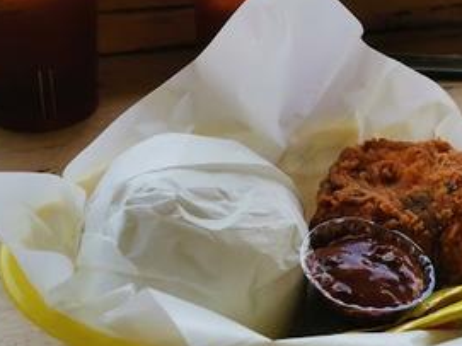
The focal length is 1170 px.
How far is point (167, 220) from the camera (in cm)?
55.4
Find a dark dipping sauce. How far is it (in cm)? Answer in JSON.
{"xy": [367, 273], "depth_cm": 56.6}
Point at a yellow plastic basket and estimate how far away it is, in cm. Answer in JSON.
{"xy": [103, 343], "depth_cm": 51.9}
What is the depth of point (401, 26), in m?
0.984
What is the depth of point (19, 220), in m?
0.565
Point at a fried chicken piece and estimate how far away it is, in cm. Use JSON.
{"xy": [428, 203], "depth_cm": 61.6}
